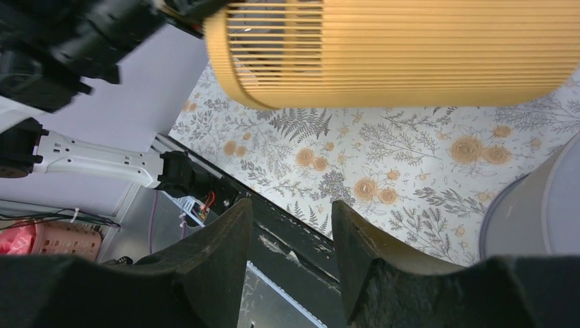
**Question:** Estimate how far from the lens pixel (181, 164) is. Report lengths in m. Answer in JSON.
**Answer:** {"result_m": 0.620}

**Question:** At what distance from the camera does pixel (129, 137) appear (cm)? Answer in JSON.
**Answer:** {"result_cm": 85.4}

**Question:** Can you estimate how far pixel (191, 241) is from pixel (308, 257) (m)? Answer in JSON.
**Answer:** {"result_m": 0.484}

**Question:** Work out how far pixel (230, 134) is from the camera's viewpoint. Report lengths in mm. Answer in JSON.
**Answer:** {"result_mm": 745}

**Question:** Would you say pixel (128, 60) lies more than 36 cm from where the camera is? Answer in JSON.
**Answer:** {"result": true}

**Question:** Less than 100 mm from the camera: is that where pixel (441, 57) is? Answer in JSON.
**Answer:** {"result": false}

